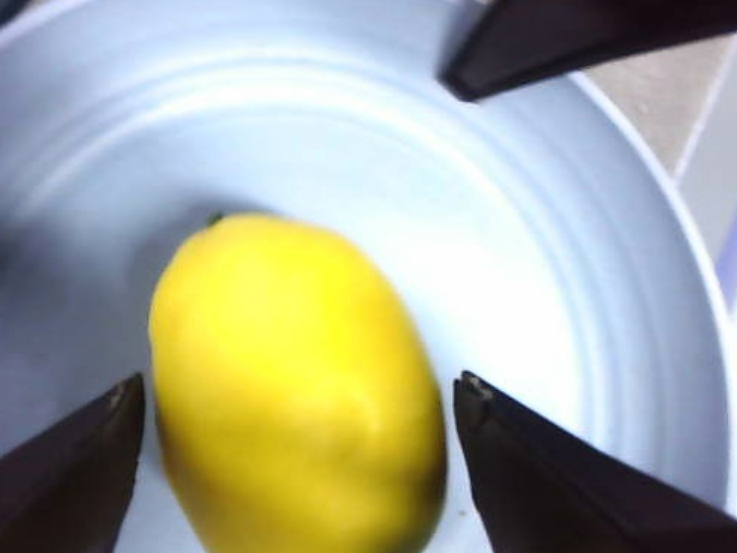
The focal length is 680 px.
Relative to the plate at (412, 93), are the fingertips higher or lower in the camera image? Lower
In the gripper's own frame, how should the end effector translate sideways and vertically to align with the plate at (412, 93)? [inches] Right: 1.2 in and up: 1.8 in
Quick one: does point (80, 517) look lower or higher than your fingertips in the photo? Lower
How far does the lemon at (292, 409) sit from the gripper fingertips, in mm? 12 mm
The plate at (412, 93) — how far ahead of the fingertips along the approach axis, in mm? 95 mm
